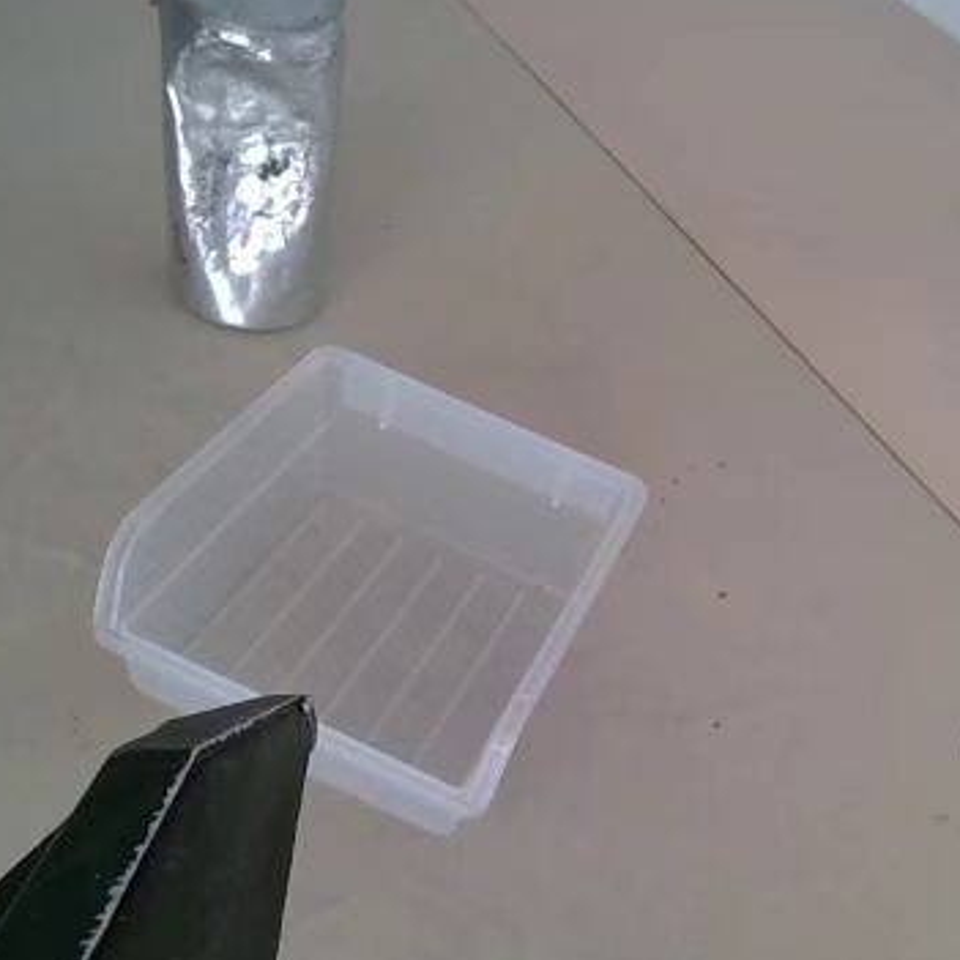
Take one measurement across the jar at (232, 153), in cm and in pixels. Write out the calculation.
True span ≈ 4.8 cm
Opposite edges: (168, 153), (329, 153)
Span in the image = 329 - 168 = 161 px
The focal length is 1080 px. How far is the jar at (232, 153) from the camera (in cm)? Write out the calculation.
Distance = focal length · true span / span in the image = 1080 · 4.8 / 161 = 32.2 cm
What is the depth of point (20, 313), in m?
0.346
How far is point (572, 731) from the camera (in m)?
0.292
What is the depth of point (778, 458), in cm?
39.8
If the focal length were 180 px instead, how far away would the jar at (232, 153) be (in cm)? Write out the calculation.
Distance = focal length · true span / span in the image = 180 · 4.8 / 161 = 5.4 cm
